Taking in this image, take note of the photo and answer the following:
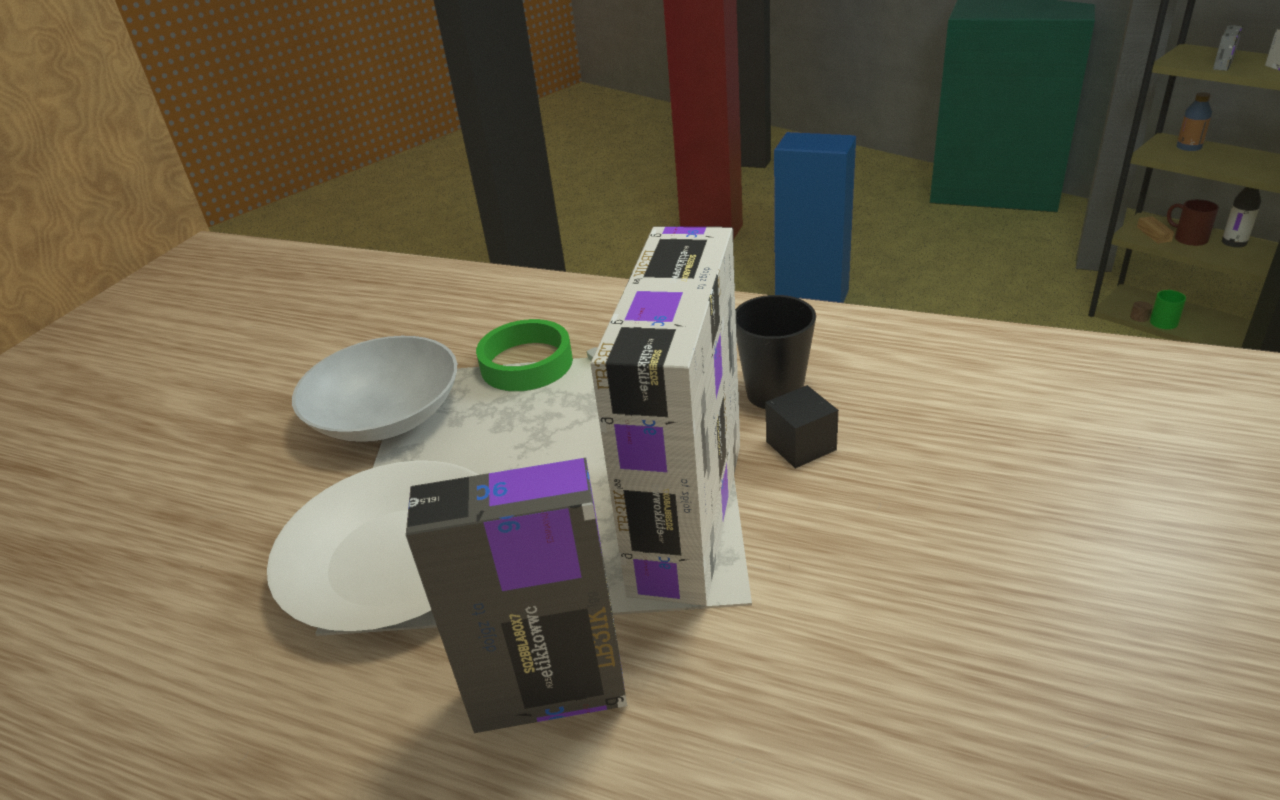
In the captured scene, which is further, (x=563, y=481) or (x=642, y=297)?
(x=642, y=297)

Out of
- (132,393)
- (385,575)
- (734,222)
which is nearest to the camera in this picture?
(385,575)

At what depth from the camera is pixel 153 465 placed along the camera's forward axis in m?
0.821

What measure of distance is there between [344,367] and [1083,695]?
673 millimetres

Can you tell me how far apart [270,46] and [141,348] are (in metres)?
2.885

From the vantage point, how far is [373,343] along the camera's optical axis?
88.1cm

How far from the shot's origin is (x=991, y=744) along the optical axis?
0.528 metres

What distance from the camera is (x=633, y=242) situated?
307.4 cm

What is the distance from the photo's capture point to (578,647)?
0.532 metres

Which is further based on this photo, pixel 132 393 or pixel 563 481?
pixel 132 393

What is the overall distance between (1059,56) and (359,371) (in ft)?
8.407

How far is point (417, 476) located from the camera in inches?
29.21

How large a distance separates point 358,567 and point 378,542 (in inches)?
1.06

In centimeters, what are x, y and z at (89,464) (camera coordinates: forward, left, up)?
(83.1, 50.4, -5.9)

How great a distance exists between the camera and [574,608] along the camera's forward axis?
0.512 m

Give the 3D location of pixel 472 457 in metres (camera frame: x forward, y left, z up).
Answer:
(0.783, 0.145, -0.050)

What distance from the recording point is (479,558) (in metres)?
0.479
